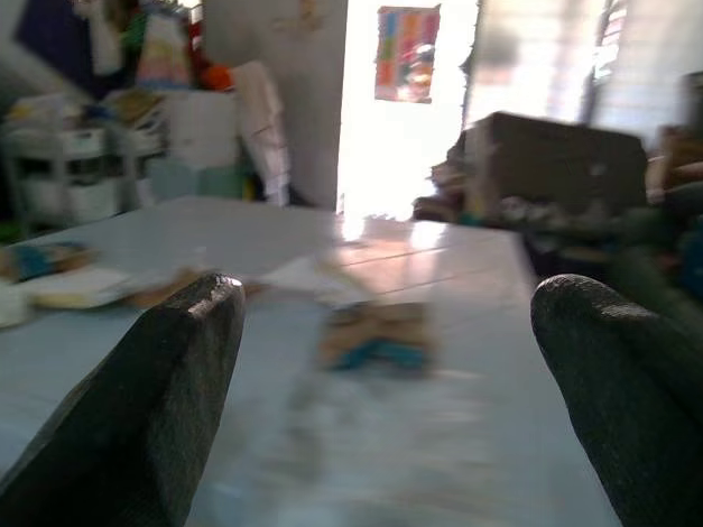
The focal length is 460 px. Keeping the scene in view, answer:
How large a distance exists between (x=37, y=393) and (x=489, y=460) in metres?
0.346

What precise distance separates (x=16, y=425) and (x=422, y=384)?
0.308 m

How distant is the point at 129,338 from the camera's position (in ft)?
0.235

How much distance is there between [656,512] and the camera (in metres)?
0.066

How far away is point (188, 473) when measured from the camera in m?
0.069

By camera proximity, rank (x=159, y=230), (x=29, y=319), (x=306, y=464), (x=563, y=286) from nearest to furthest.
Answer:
1. (x=563, y=286)
2. (x=306, y=464)
3. (x=29, y=319)
4. (x=159, y=230)

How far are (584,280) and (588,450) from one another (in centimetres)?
3.4

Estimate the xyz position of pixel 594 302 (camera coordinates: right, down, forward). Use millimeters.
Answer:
(43, 7, 82)

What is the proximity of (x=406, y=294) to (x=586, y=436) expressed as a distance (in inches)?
20.37

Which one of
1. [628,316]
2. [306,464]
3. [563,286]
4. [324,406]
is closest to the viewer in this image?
[628,316]

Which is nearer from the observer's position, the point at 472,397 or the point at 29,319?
the point at 472,397

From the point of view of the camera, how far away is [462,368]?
0.429 metres

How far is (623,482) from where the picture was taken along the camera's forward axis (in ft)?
0.242

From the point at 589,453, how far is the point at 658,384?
0.099 ft

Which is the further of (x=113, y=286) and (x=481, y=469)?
(x=113, y=286)

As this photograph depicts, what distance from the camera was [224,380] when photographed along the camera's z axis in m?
0.090

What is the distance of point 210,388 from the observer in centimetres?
7.8

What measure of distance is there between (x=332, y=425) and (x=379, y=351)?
9.0cm

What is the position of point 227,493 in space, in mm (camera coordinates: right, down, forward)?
(-75, 139, 277)

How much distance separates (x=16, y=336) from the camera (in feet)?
1.416

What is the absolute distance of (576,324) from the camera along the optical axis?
8.4 centimetres

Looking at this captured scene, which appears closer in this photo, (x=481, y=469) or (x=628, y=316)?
(x=628, y=316)

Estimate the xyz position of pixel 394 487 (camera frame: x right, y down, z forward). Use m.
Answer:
(0.027, 0.140, 0.288)
